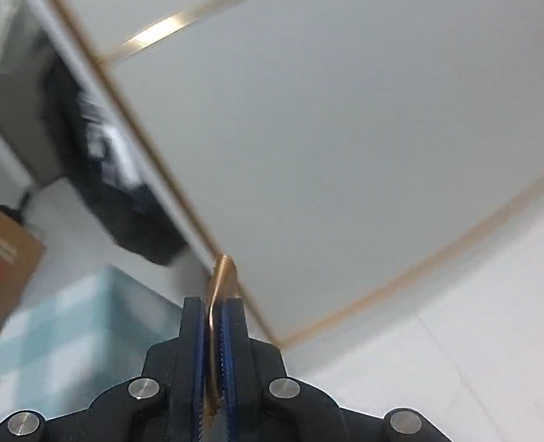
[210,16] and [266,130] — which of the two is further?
[266,130]

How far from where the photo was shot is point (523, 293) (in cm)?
70.3

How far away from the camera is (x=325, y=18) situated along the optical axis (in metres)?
0.436

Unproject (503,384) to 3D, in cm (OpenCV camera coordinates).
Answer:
(43.9, 29.8, 58.8)

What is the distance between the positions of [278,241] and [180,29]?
1.085 ft

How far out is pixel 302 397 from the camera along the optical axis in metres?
0.075

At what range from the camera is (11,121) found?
223.9 centimetres

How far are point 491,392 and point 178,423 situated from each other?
2.386 feet

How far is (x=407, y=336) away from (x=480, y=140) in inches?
15.97

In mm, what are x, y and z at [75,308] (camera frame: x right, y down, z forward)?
(-285, 133, 515)

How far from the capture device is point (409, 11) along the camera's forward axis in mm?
461

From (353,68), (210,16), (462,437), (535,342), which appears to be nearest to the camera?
(210,16)

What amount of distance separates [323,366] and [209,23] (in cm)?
66.9

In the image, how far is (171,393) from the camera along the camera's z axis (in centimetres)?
7.6

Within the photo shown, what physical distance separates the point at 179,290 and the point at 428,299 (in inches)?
27.56

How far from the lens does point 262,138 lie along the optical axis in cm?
49.4

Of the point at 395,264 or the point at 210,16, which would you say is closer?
the point at 210,16

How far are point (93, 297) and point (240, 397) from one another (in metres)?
0.514

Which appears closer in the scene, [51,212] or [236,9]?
[236,9]

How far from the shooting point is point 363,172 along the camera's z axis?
57.0 centimetres

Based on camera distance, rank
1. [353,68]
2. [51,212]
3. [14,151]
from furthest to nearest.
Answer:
[14,151] → [51,212] → [353,68]

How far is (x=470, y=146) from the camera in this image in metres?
0.615

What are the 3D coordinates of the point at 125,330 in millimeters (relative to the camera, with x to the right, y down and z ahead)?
(-205, 159, 517)
